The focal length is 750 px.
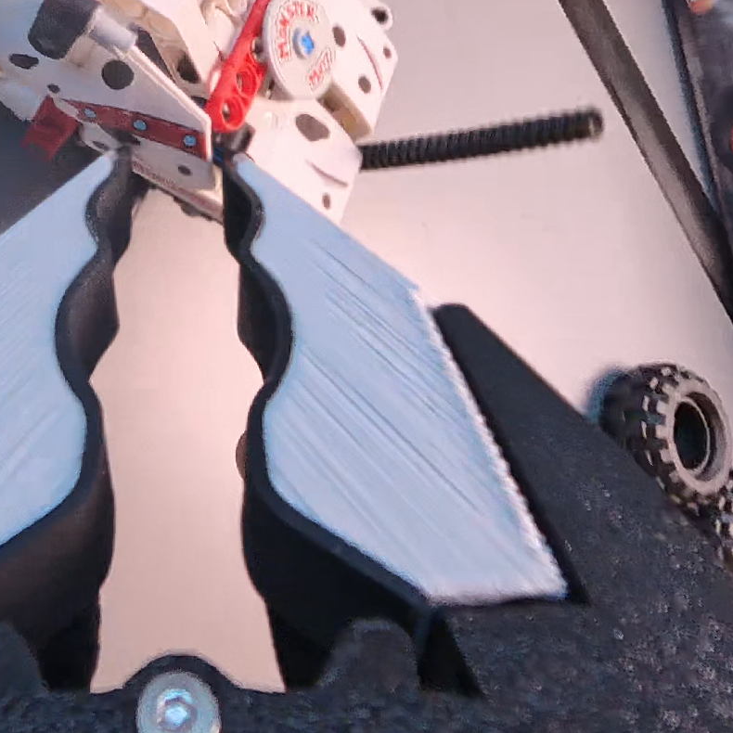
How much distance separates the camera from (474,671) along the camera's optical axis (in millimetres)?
67

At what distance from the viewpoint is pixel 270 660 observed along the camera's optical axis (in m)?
0.23

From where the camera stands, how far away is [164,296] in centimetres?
21.5

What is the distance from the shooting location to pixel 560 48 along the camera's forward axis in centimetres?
34.8

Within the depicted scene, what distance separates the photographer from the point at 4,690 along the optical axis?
56 millimetres

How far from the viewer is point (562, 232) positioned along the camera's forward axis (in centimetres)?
33.8

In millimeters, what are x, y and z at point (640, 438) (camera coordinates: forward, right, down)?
(325, 96, 22)

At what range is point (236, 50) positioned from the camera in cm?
14.3

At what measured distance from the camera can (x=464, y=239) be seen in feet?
0.98

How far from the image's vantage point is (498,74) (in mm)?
319
